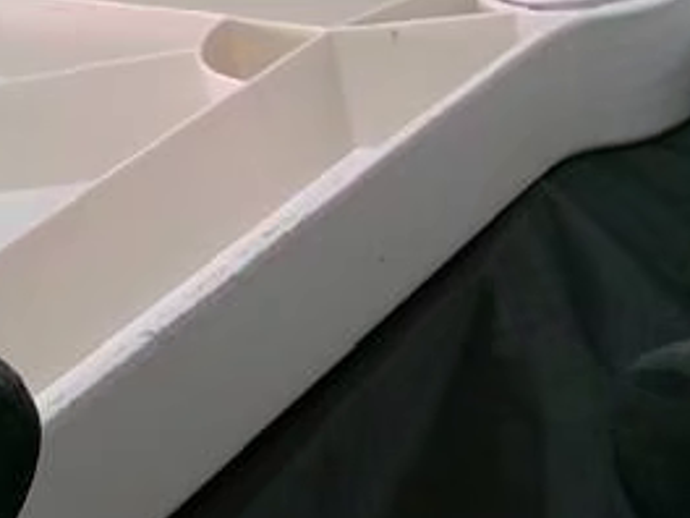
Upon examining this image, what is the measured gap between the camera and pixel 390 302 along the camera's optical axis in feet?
0.665

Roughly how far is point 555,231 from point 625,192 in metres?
0.019

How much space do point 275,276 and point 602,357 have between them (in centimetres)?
5.8

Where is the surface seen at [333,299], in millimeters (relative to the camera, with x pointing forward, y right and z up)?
(190, -2, -7)

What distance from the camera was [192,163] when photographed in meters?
0.217

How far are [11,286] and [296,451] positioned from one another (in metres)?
0.062

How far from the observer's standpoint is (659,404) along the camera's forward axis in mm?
94

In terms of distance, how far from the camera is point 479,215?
21.9 centimetres

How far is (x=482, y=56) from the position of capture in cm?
22.9

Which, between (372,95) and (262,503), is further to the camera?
(372,95)

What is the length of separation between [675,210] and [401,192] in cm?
5.9

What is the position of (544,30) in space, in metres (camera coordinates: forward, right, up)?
(0.221, 0.040, 0.046)

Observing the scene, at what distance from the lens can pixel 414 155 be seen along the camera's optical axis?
198mm

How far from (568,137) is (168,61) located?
0.092m

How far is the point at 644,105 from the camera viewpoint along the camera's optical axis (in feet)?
0.764

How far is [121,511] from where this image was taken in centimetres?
16.3

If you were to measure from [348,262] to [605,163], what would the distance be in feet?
0.239

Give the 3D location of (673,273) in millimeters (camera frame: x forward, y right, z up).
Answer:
(202, 60, -3)

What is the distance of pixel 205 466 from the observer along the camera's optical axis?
0.573 ft
